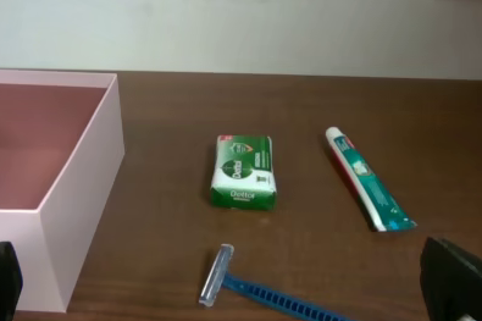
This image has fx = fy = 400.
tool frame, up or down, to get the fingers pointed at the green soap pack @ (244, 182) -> down
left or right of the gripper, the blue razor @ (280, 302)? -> right
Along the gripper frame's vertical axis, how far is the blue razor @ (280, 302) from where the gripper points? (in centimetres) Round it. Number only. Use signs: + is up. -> -16
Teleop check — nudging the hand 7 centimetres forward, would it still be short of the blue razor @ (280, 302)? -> yes
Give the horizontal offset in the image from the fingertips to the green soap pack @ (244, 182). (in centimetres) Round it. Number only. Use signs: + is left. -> -3
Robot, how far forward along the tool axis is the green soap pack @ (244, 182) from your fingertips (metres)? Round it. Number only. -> 0.22
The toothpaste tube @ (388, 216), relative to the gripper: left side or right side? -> right
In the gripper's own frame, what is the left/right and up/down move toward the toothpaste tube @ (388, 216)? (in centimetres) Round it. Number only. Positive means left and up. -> (-15, -15)
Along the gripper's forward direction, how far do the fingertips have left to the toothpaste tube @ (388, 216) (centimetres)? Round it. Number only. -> 20
